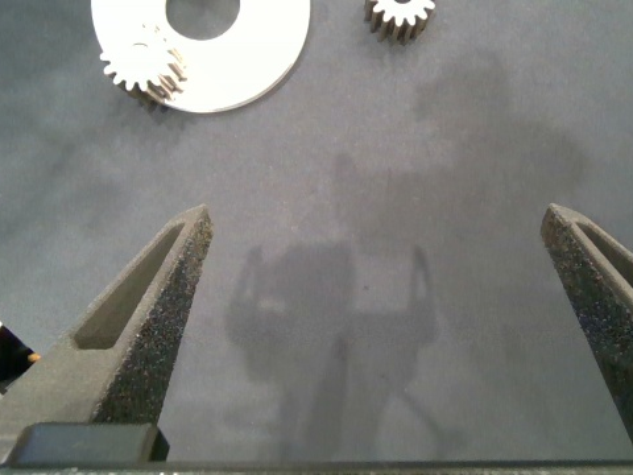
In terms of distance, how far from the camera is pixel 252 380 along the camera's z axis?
278mm

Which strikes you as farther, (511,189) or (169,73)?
(511,189)

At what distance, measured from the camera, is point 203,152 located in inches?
11.09

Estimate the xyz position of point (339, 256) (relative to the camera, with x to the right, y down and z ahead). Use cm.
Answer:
(1.5, 1.2, 27.8)

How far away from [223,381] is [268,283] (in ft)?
0.230

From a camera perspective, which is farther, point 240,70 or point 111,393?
point 240,70

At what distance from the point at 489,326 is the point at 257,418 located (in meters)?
0.162

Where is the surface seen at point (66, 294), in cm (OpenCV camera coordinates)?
(-16.0, 3.7, 28.2)

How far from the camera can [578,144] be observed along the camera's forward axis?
0.902 feet

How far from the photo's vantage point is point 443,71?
27.8 cm

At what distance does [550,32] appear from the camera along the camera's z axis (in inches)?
10.88

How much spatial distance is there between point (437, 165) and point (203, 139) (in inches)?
6.03

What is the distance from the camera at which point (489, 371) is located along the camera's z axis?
0.274 m

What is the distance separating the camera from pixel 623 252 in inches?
3.78

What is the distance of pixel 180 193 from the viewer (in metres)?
0.281

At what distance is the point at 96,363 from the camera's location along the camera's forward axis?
75mm

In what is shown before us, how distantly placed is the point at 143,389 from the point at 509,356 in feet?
0.832

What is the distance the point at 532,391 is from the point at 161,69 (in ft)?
0.993

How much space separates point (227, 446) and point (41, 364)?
0.232m

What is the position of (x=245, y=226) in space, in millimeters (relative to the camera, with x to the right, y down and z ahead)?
(-45, -7, 280)

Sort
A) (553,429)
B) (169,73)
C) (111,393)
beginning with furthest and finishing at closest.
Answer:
(553,429) > (169,73) > (111,393)

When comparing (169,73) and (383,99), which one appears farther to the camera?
(383,99)

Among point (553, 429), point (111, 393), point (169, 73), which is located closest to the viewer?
point (111, 393)
